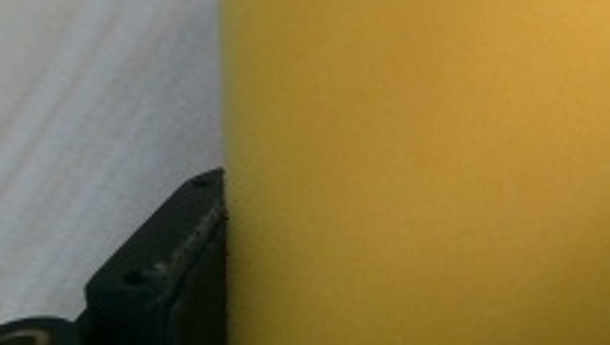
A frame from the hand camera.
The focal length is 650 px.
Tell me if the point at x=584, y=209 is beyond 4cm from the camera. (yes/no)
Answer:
yes
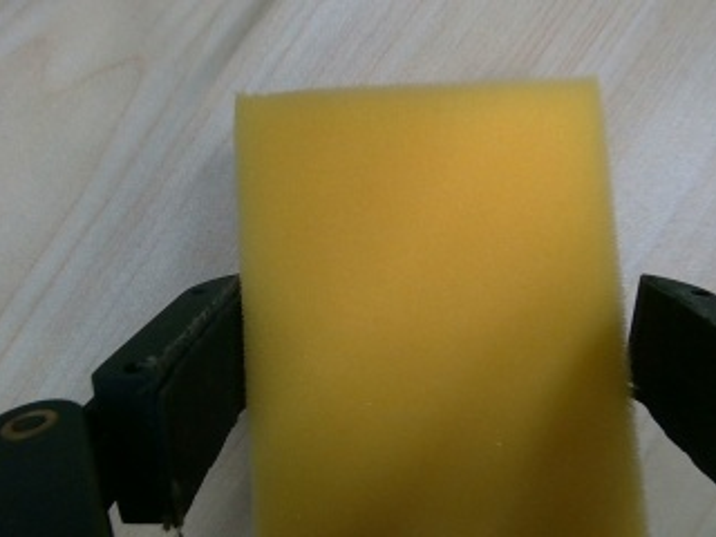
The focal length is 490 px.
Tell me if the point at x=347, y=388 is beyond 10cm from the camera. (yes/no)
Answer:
no
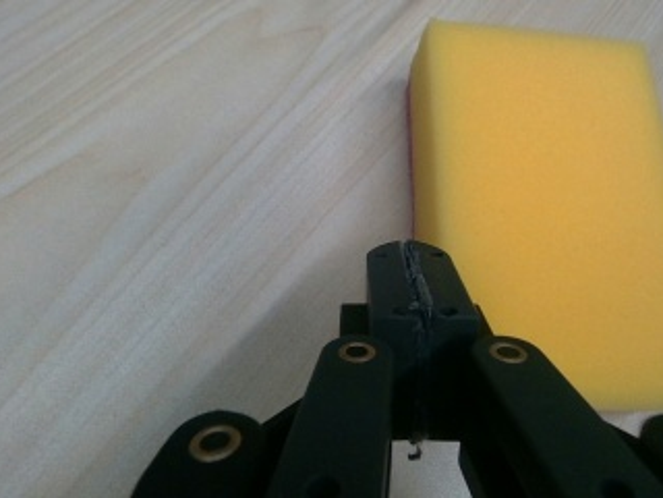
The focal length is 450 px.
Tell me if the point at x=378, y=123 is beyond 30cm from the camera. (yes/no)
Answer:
no
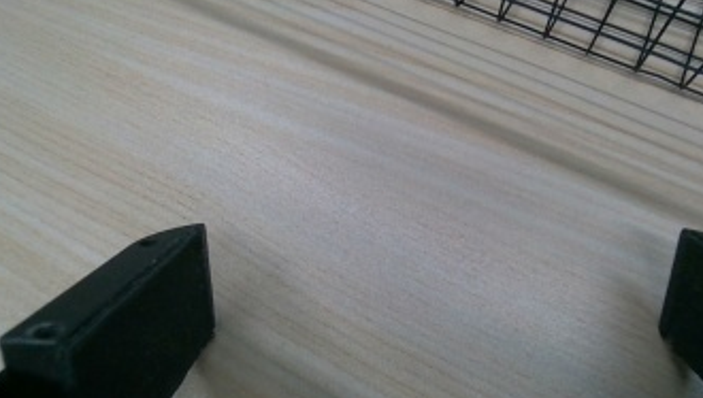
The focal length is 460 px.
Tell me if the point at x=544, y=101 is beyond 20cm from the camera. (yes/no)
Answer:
no
